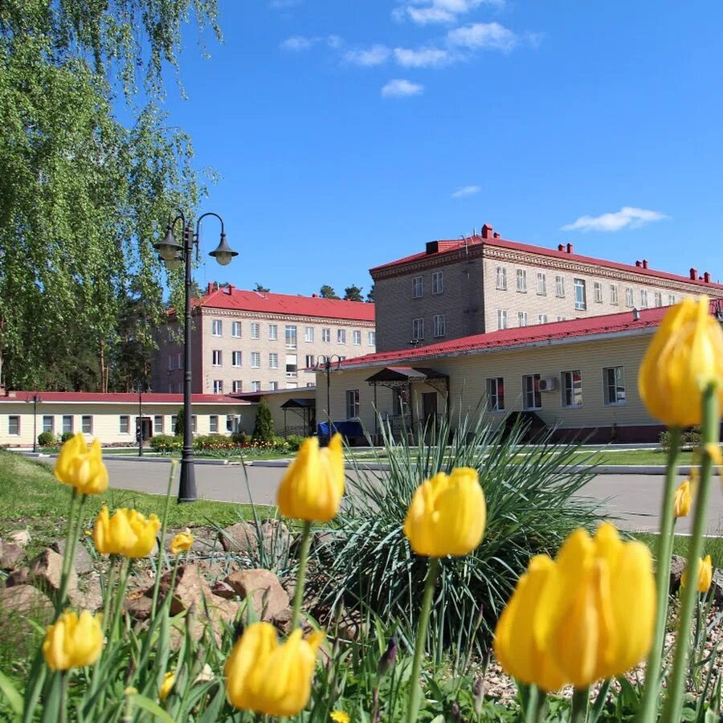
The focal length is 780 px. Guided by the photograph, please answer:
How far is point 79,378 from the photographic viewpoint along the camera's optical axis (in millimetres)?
77250

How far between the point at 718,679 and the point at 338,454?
1.81 metres

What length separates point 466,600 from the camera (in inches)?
169

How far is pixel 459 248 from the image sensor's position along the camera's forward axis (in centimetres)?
4872

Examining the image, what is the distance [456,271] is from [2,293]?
36808mm

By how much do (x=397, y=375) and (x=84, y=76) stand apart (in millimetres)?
22187

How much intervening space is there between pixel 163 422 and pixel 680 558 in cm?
5371

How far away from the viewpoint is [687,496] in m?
2.14

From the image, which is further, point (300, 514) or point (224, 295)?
point (224, 295)

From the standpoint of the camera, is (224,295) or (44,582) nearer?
(44,582)

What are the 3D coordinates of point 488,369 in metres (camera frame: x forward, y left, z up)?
(34.09, -5.55, -0.37)

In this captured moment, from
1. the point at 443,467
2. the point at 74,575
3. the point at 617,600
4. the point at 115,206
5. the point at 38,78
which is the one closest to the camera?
the point at 617,600

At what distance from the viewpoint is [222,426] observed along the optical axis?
190ft

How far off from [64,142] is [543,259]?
41028mm

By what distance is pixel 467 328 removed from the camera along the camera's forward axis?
160ft

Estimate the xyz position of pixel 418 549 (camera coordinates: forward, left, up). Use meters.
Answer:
(1.13, -0.08, -0.27)

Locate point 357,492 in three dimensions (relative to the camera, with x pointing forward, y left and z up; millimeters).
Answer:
(6195, 29, -1048)

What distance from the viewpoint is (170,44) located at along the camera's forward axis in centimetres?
1675

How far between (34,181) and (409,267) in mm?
39699

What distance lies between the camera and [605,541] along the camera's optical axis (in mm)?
743

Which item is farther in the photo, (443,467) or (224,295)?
(224,295)

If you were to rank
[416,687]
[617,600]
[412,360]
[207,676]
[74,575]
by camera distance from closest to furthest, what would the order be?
[617,600], [416,687], [207,676], [74,575], [412,360]

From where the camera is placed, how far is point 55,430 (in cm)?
5041
